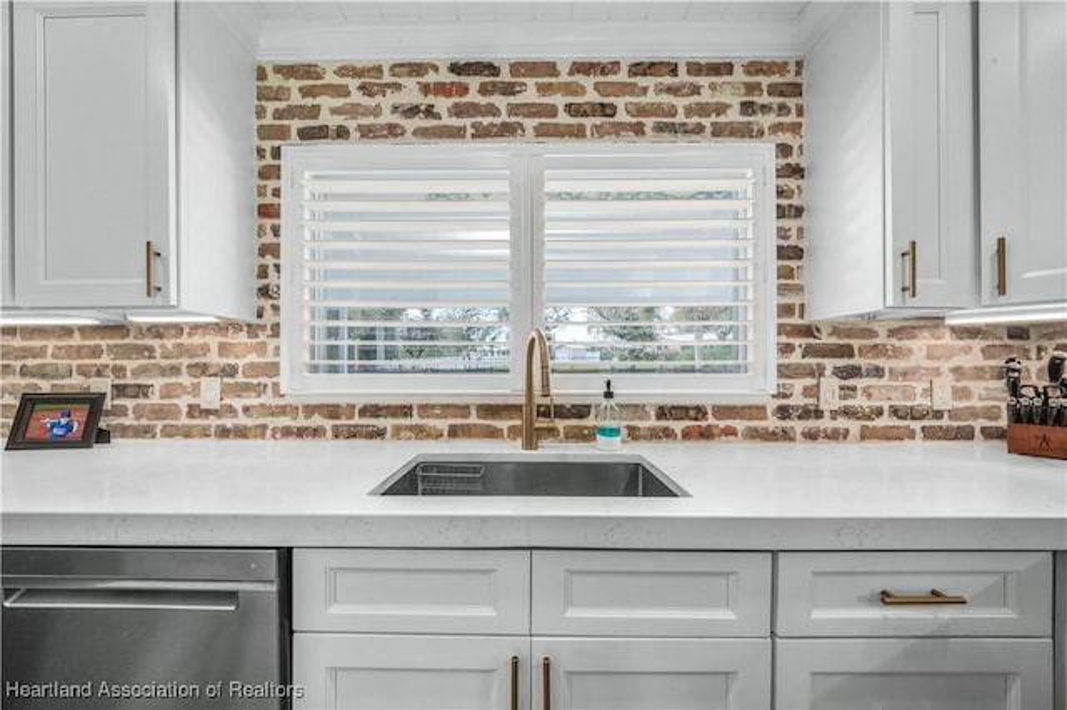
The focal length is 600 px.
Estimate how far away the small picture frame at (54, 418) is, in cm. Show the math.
Edges: (13, 421), (100, 420)
Physical span ~ 29.0 cm
Span in pixels = sqrt((100 - 13)**2 + (421 - 420)**2) = 87 px
Depth = focal length * physical span / span in pixels = 600 * 29.0 / 87 = 200.0 cm
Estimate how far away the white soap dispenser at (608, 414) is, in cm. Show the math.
Edges: (608, 378), (608, 451)
Physical span ~ 23.4 cm
Span in pixels = 451 - 378 = 73 px
Depth = focal length * physical span / span in pixels = 600 * 23.4 / 73 = 192.3 cm
